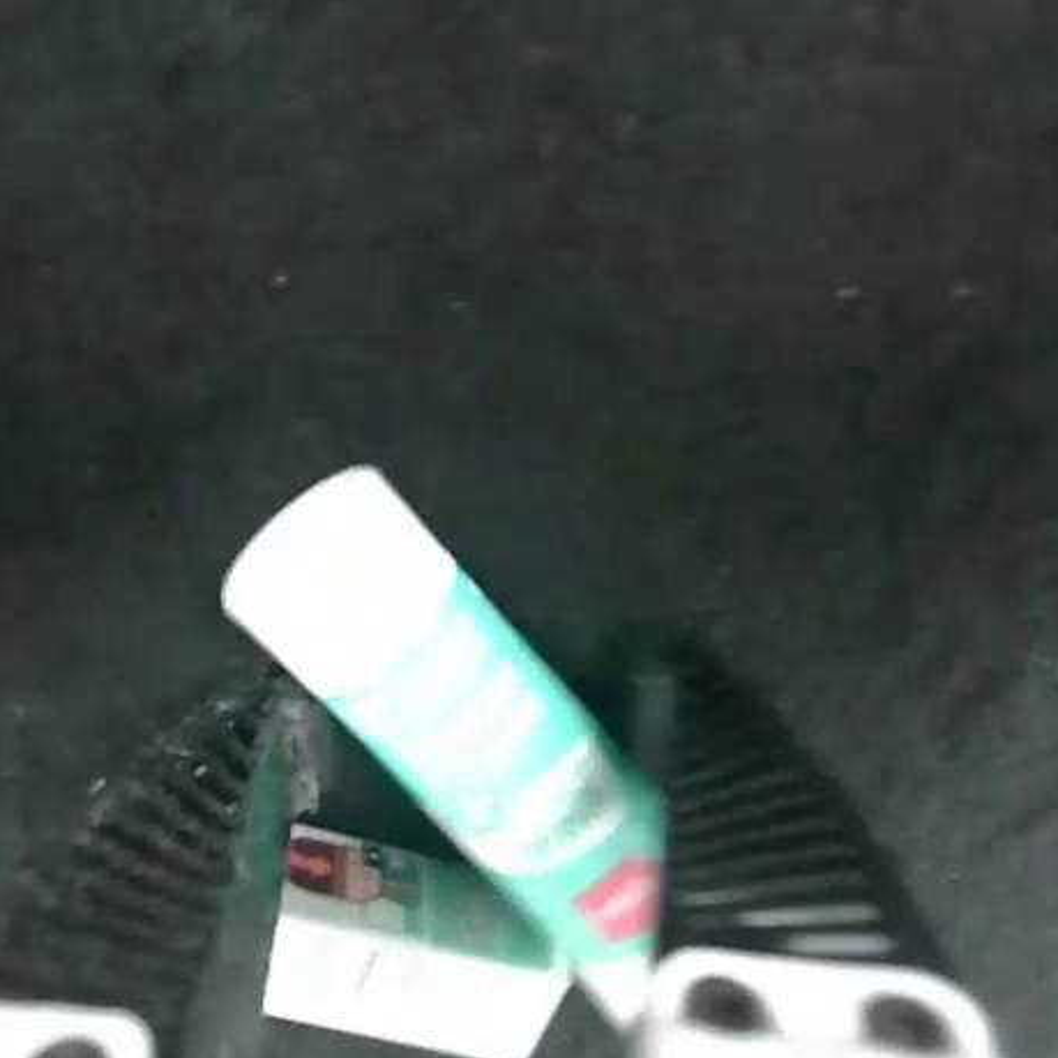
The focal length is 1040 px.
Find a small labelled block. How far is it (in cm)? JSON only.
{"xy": [390, 955], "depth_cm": 12.4}
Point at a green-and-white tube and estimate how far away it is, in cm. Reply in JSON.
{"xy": [390, 621], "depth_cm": 11.4}
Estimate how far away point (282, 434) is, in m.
0.11
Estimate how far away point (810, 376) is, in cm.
11.0
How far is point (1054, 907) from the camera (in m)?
0.14
